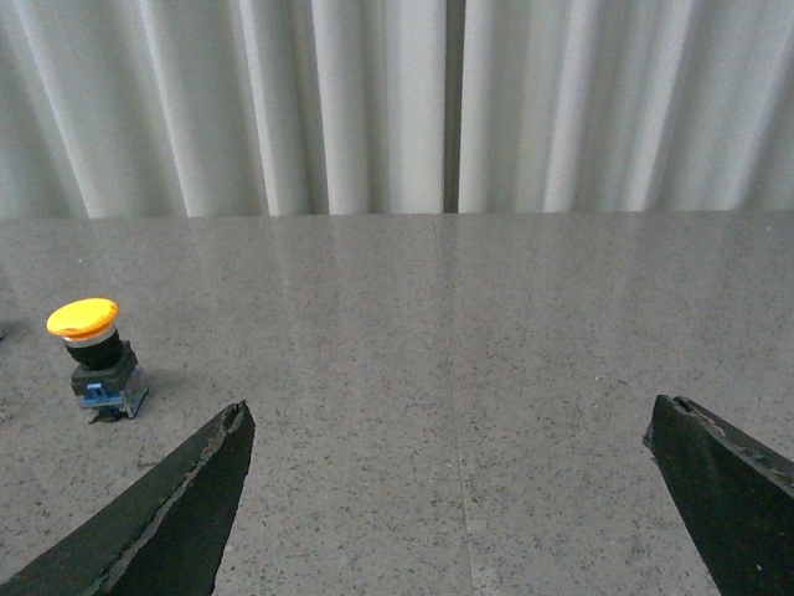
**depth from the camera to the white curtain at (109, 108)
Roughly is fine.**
about 63 centimeters

